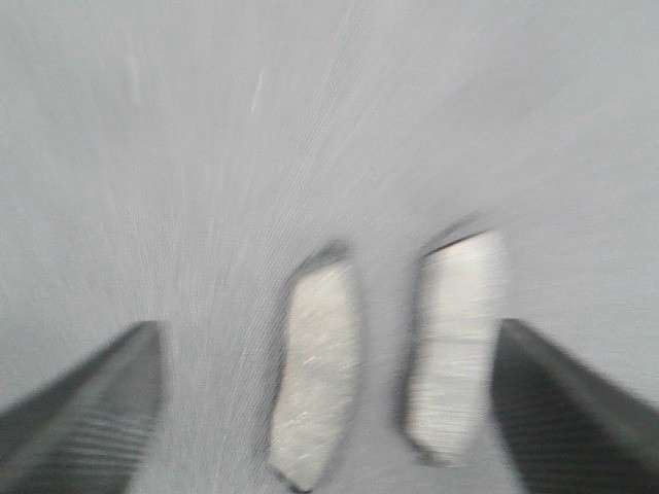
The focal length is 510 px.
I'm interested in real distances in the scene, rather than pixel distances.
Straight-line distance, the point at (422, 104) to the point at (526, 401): 7.0 inches.
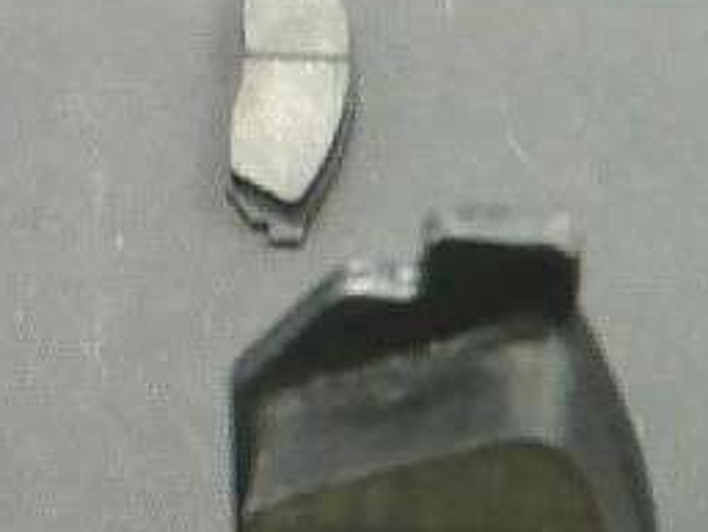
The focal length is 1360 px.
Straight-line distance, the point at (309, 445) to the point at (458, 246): 0.8 inches.
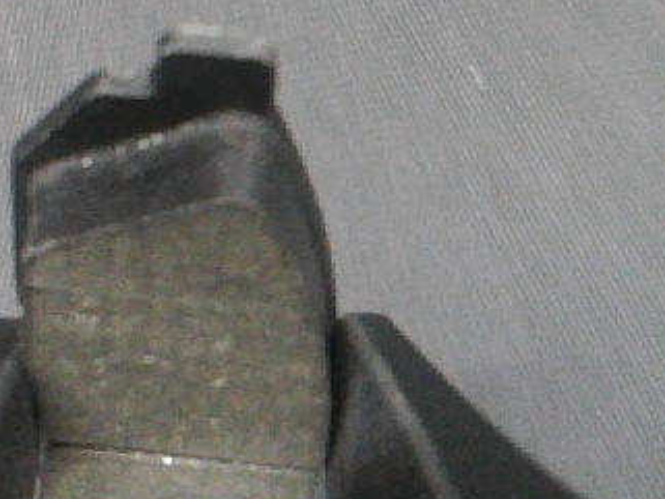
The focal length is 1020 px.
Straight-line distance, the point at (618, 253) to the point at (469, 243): 1.4 inches.
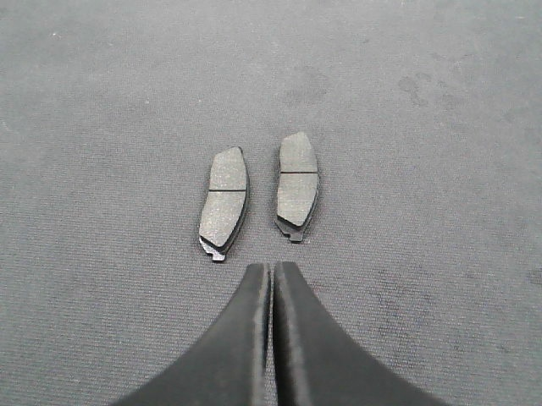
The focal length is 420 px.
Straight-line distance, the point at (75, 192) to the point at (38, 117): 4.5 inches.
